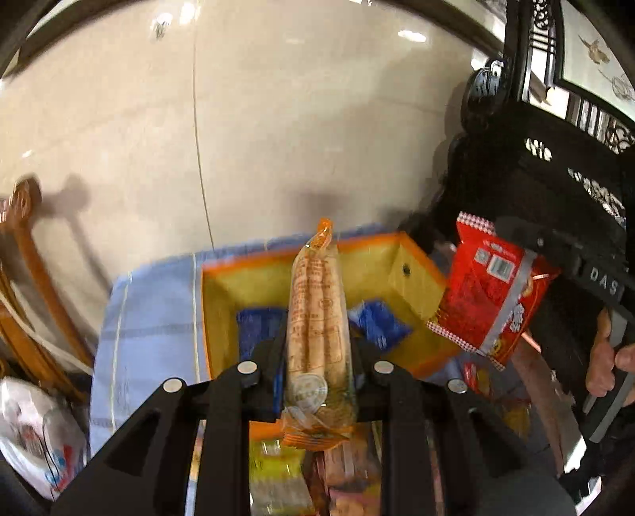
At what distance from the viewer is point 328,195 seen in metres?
0.474

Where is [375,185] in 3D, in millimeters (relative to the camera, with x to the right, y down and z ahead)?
(129, -161, 493)

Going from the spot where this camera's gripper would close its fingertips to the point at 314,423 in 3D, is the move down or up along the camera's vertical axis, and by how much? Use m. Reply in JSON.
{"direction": "down", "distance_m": 0.021}

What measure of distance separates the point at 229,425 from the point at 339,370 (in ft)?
0.143

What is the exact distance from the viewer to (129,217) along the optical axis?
35.4cm

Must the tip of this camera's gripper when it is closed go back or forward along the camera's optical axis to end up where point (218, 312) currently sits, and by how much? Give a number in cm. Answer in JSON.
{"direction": "forward", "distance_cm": 20.6}

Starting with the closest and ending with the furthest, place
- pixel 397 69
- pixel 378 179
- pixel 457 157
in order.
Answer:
pixel 397 69, pixel 457 157, pixel 378 179

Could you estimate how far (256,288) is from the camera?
0.384m

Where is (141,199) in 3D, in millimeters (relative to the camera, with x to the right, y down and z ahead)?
(-310, -110, 346)

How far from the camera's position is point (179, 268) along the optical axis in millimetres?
464

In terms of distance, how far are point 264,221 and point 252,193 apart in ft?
0.215

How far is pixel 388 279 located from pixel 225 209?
34.0 centimetres

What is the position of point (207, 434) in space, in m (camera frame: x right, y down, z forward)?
(-0.028, 0.045, 0.047)

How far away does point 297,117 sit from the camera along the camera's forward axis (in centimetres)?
35.3

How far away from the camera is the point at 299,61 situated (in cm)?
28.5

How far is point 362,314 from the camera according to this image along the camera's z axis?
1.307 ft

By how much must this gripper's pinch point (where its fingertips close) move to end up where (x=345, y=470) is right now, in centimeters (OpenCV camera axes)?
(3.7, 21.3, 7.9)

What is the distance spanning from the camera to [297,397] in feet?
0.248

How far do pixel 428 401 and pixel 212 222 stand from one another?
0.447 metres

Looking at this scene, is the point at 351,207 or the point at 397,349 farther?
the point at 351,207

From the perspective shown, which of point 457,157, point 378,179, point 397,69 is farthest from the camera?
point 378,179

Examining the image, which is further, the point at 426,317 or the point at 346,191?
the point at 346,191

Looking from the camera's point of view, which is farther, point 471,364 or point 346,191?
point 346,191

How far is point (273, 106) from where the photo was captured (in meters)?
0.328

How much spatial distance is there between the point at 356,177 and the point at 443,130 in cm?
24.7

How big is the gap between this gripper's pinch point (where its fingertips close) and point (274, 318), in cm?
28.3

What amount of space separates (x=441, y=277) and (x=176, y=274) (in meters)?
0.515
